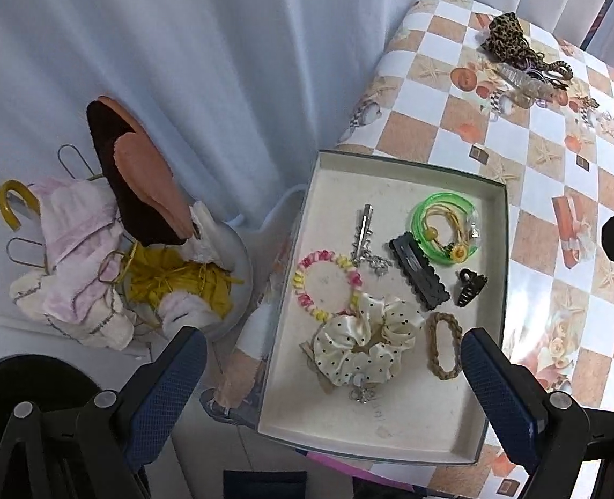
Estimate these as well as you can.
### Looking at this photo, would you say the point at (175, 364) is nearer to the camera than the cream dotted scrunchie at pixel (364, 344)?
Yes.

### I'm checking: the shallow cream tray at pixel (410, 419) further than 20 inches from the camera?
No.

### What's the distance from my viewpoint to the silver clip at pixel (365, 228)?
Roughly 0.334 meters.

